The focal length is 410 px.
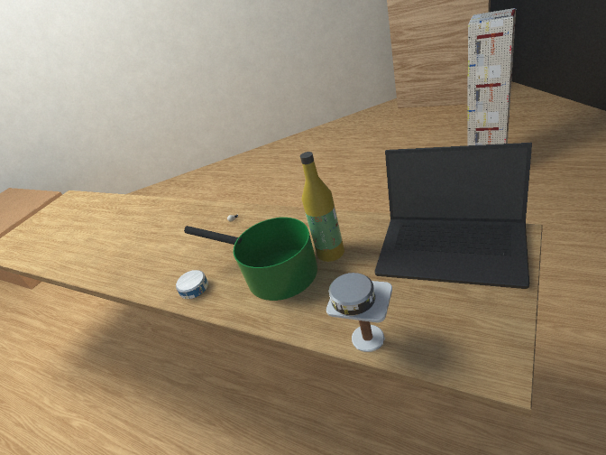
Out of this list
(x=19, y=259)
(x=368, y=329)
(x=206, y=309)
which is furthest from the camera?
(x=19, y=259)

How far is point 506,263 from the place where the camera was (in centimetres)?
93.6

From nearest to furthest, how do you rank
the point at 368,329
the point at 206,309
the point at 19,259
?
the point at 368,329, the point at 206,309, the point at 19,259

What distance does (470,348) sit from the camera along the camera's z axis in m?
0.801

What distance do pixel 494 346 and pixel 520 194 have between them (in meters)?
0.398

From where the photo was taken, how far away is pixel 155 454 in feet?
4.988

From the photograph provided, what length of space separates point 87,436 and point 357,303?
59.89 inches

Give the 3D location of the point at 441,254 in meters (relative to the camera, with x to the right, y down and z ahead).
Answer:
(0.334, 0.064, 1.004)

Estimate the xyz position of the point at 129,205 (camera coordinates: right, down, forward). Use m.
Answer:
(-0.716, -0.091, 1.648)

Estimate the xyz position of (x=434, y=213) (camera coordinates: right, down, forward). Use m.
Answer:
(0.348, -0.037, 1.102)

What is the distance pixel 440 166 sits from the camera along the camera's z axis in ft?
3.400

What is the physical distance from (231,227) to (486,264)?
76.7cm

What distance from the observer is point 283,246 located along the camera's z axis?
1162 mm

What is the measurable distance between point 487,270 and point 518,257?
0.079 metres

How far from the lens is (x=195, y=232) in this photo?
3.639 ft

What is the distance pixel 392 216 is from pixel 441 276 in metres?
0.258

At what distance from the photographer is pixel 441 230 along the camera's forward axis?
107.1 cm

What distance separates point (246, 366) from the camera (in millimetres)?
1752

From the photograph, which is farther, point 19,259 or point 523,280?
point 19,259

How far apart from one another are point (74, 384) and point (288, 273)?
60.11 inches

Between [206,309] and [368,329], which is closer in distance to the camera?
[368,329]

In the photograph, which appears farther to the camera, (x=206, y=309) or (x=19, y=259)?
(x=19, y=259)

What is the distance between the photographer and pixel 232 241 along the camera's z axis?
1074 millimetres
